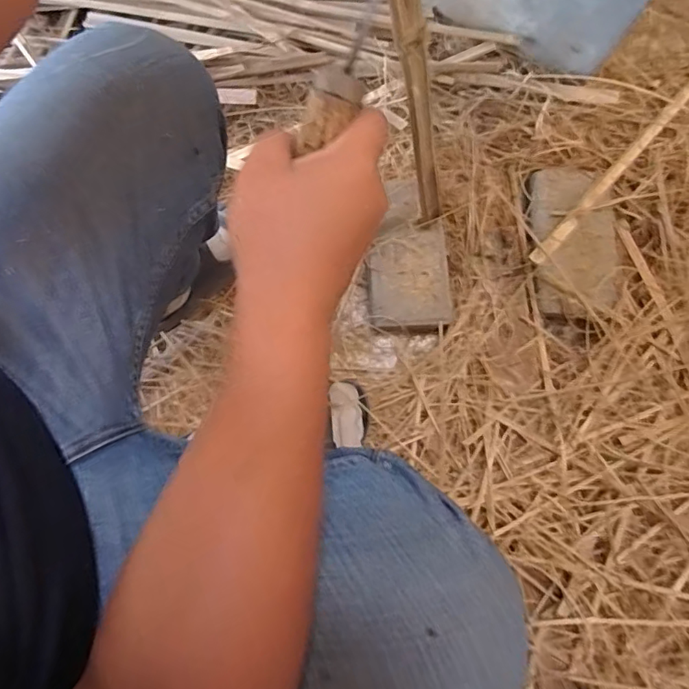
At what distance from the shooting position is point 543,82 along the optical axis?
740mm

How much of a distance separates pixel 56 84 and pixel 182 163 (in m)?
0.100

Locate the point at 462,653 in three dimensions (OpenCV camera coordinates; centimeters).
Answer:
(6.0, 15.5, 31.5)

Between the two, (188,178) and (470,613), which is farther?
(188,178)

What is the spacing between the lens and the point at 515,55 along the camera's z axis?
0.750m

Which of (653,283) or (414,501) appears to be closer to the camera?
(414,501)

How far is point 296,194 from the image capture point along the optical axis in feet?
0.858

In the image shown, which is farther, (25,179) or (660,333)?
(660,333)

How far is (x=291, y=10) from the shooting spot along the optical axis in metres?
0.726

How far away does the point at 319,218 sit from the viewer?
0.854 feet

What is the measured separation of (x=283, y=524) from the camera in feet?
0.890

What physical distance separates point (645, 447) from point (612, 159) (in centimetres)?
38.0

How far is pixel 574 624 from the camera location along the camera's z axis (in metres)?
0.663

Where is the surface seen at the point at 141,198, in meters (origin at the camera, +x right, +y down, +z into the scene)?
(-0.149, -0.109, 0.363)

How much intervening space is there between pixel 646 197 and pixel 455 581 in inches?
23.99

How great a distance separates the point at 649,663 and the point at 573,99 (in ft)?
2.331

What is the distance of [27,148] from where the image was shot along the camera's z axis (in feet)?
1.071

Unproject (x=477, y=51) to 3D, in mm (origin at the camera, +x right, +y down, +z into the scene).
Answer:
(202, -448, 741)

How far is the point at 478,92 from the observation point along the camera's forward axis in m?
0.746

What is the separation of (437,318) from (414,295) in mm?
42

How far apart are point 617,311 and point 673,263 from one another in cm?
11.2

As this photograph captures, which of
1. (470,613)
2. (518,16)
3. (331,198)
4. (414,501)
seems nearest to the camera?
(331,198)

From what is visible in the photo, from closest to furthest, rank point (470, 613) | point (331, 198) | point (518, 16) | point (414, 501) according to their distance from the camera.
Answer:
point (331, 198) < point (470, 613) < point (414, 501) < point (518, 16)
